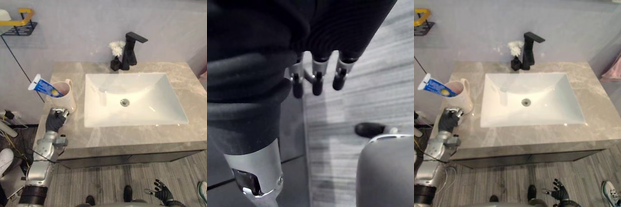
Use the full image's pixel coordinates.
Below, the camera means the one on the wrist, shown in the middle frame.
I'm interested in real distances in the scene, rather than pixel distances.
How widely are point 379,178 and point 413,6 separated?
0.713 metres

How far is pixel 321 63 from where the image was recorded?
11.0 cm

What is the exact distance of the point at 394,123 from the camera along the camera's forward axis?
50.6cm

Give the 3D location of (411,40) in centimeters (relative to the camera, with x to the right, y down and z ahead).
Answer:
(40.8, -25.2, 51.0)

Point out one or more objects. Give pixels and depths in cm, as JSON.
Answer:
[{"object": "grey plank floor", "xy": [405, 86], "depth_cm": 50.3}]

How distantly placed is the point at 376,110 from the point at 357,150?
192mm

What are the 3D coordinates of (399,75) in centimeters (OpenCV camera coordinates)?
(36.1, -11.5, 51.6)

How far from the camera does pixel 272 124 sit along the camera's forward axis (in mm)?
64

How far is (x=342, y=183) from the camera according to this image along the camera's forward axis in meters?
0.566

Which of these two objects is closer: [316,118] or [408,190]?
[408,190]

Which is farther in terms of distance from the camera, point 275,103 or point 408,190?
point 408,190

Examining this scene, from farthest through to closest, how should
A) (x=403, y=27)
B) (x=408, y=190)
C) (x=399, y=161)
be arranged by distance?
(x=403, y=27), (x=399, y=161), (x=408, y=190)

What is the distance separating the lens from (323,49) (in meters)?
0.086

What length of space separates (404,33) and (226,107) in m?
0.696

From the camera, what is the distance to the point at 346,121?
1.948 feet

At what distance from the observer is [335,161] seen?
592 mm

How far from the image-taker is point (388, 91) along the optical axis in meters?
0.527

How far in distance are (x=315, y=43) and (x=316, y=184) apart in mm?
700
